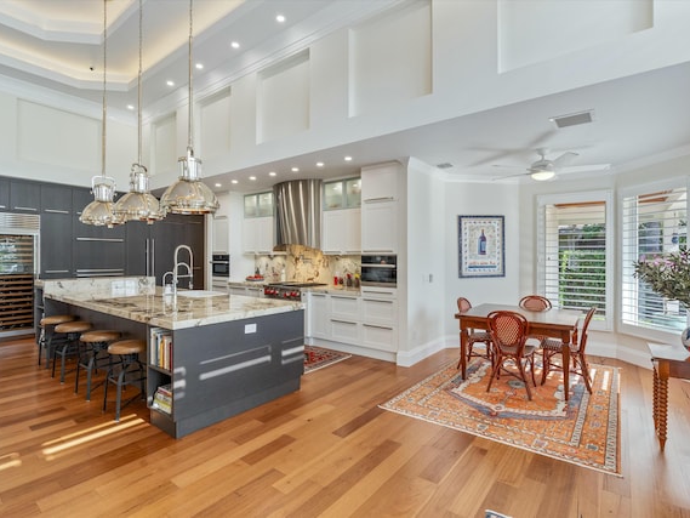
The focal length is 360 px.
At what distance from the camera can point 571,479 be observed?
2.26 meters

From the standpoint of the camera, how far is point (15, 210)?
638 centimetres

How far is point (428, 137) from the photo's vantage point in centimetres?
395

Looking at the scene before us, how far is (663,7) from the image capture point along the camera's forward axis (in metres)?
2.44

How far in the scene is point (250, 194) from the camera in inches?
295

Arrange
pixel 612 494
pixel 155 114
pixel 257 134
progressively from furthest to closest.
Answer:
pixel 155 114
pixel 257 134
pixel 612 494

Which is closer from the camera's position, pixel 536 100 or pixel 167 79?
pixel 536 100

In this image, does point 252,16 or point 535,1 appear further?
point 252,16

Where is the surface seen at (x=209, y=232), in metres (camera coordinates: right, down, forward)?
(-2.94, -0.58, 8.01)

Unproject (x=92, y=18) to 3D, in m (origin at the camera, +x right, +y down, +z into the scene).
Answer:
(-3.77, -3.60, 5.61)

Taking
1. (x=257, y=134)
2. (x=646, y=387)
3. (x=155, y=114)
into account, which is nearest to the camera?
(x=646, y=387)

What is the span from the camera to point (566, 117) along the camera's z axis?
10.7ft

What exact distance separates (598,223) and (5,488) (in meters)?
6.75

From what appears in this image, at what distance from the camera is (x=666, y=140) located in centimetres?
390

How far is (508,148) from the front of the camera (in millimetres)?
4299

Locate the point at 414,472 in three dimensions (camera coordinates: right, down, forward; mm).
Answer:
(467, 1432, 2404)

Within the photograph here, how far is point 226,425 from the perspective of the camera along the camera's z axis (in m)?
3.11

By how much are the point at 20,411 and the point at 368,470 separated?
10.7ft

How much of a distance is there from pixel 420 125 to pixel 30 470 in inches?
162

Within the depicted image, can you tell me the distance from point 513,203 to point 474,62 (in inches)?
123

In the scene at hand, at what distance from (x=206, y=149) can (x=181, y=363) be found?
470 cm

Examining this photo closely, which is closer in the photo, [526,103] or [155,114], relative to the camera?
[526,103]

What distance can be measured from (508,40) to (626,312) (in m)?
3.98
